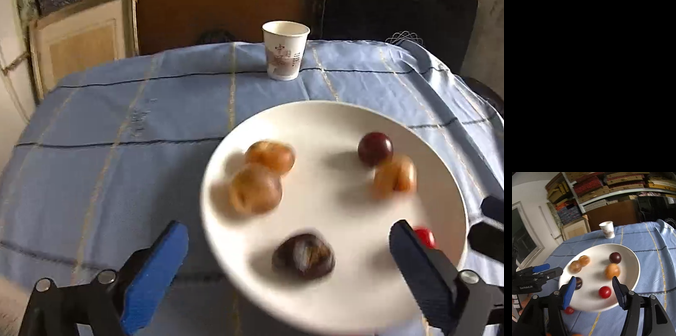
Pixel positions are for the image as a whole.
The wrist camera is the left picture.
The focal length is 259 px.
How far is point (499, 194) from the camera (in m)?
0.262
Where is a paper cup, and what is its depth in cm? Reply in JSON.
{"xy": [284, 51], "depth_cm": 37.0}
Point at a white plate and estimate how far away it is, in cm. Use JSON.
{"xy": [250, 296], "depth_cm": 15.0}
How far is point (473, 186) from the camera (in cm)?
28.2
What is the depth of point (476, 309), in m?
0.049
